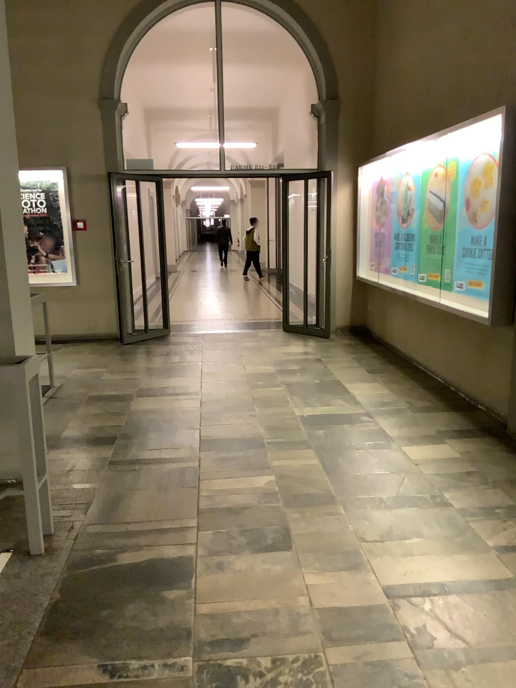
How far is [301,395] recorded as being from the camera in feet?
16.2

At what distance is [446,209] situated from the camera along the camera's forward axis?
4801 mm

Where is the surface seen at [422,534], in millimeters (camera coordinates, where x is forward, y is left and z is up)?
(2699, -783, -942)

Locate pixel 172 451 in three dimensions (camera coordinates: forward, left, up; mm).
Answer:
(3771, 563, -763)

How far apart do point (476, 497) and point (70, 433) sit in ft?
8.99

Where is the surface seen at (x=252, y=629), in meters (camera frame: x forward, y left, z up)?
(2.10, 0.02, -1.08)

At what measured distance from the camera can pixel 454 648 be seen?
1985 millimetres

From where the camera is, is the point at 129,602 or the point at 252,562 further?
the point at 252,562

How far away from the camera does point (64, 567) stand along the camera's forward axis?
2490 mm

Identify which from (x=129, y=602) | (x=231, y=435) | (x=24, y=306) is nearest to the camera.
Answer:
(x=129, y=602)

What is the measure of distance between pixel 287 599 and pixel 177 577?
1.59 ft

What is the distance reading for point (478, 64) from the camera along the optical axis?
13.9 ft

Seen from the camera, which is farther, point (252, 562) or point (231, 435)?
point (231, 435)

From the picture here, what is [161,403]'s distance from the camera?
4.77 m

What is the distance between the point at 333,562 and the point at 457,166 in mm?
3367

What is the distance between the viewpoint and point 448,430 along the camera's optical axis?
4082 millimetres

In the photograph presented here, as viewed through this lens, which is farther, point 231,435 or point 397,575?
point 231,435

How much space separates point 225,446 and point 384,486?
3.73ft

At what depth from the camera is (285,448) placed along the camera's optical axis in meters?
3.79

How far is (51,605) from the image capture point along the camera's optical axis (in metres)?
2.24

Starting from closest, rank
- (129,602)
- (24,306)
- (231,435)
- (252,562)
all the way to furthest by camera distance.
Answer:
(129,602)
(252,562)
(24,306)
(231,435)

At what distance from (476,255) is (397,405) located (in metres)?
1.34

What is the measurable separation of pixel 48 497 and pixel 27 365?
2.86 ft
